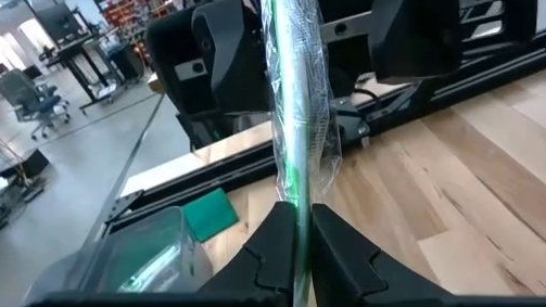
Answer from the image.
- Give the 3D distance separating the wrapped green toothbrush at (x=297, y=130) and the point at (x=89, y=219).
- around 2.92 metres
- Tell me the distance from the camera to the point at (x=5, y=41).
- around 4.35 metres
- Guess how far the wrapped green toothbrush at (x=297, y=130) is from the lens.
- around 0.11 metres
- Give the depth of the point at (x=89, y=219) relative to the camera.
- around 2.62 metres
